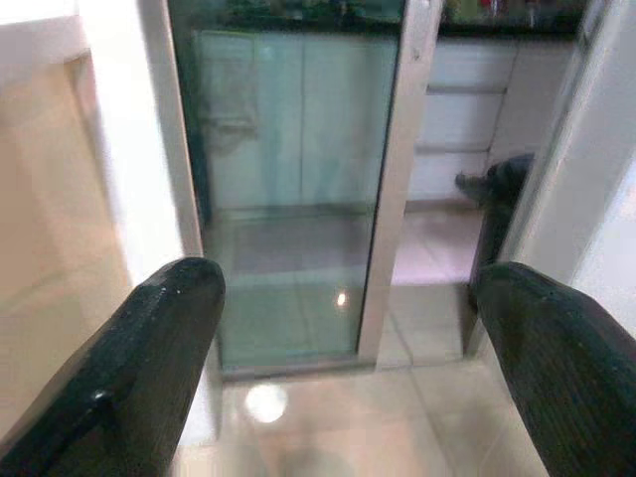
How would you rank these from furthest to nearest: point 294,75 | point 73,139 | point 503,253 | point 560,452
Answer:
point 503,253
point 294,75
point 73,139
point 560,452

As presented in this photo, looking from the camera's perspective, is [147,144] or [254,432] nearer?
[147,144]

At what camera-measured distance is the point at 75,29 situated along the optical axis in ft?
1.19

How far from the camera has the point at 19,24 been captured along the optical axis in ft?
0.96

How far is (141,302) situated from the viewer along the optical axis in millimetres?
72

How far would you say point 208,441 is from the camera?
2.651 feet

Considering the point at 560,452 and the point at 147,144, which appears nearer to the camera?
the point at 560,452

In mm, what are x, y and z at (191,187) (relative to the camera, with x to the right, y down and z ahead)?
(-165, -66, 517)

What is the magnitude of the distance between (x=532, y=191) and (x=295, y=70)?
52.8 centimetres

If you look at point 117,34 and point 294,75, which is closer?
point 117,34

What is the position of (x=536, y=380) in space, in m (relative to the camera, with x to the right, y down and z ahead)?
(0.040, 0.026, 0.075)

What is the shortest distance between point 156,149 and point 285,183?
0.34 metres

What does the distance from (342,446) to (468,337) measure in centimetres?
44.7

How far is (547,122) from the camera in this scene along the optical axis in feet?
2.53

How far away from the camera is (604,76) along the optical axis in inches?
25.22

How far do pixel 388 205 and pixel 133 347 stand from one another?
74.1 cm

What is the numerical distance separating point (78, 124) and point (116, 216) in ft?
0.38

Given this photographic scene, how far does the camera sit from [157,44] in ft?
1.36

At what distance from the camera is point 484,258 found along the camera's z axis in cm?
114.8

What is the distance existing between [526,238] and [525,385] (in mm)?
853

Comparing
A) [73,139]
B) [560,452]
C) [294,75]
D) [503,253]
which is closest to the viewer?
[560,452]

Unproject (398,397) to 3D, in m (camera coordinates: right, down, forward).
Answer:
(0.178, 0.356, 0.909)

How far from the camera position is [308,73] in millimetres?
637
